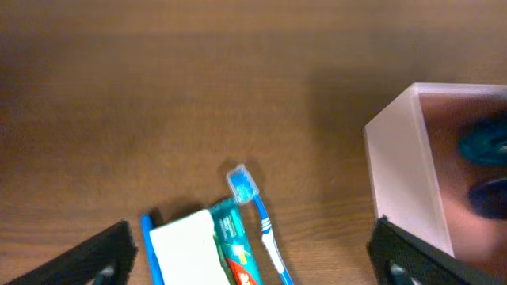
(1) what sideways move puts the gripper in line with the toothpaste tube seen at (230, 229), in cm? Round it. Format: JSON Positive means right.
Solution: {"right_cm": -2}
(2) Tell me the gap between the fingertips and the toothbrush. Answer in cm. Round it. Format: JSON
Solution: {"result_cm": 18}
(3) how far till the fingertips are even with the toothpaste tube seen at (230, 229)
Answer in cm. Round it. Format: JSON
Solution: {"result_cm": 12}
